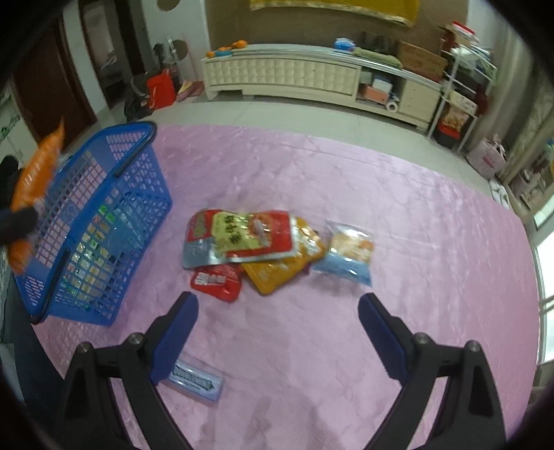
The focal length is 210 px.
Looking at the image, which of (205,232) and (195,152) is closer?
(205,232)

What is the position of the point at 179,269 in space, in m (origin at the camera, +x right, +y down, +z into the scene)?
(-0.118, 0.041, 0.233)

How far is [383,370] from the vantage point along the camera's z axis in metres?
0.168

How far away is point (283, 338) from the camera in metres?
0.195

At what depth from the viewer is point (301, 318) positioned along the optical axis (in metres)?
0.205

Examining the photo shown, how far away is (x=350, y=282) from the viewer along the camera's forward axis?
22.2 cm

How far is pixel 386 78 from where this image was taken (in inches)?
38.16

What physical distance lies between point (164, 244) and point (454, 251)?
16.21 inches

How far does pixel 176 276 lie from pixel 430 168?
4.345 ft

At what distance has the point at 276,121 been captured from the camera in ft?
3.778

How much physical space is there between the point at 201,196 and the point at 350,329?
0.850ft

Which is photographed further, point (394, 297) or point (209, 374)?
point (394, 297)

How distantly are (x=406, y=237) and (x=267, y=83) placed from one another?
144.7 centimetres

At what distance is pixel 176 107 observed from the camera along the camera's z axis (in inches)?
55.03

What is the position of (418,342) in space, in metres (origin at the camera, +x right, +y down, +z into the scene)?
(0.056, 0.042, 0.062)

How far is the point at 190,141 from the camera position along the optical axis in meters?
0.366

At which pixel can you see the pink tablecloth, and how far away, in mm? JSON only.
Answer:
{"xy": [416, 242], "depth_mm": 243}

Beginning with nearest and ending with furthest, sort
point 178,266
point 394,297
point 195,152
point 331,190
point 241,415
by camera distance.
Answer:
point 241,415, point 394,297, point 178,266, point 331,190, point 195,152
